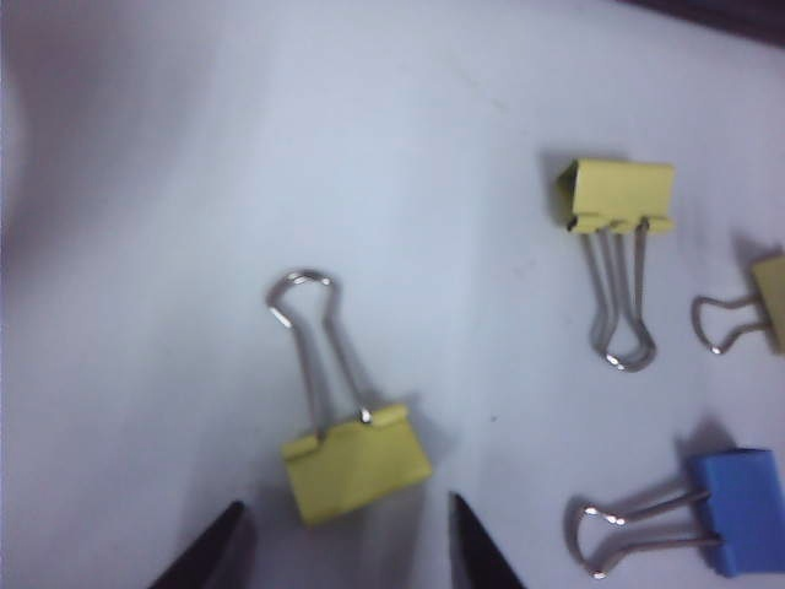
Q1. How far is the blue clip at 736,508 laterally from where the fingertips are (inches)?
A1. Right: 3.0 inches

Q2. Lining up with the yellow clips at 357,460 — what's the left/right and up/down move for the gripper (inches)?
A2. Right: 0.0 inches / up: 0.1 inches

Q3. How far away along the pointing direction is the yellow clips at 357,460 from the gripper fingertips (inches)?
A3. 0.4 inches

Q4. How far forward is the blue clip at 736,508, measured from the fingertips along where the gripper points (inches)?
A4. 0.6 inches

